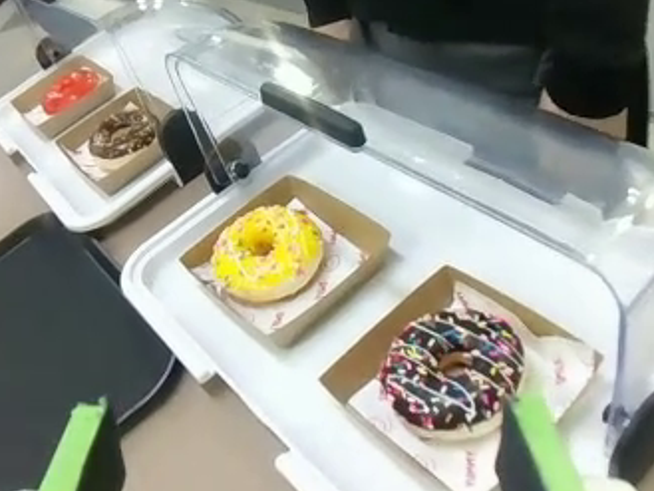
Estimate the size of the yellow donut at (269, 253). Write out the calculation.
Actual span: about 9.2 cm
Edges: (213, 255), (323, 255)
Span in the image = 323 - 213 = 110 px
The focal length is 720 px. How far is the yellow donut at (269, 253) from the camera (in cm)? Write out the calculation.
Distance from the camera = focal length * actual span / span in the image = 720 * 9.2 / 110 = 60.2 cm
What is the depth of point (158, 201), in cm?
77.6
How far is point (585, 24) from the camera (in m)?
0.470
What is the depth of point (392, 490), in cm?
40.9
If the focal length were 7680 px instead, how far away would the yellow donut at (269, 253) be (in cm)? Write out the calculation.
Distance from the camera = focal length * actual span / span in the image = 7680 * 9.2 / 110 = 642.3 cm
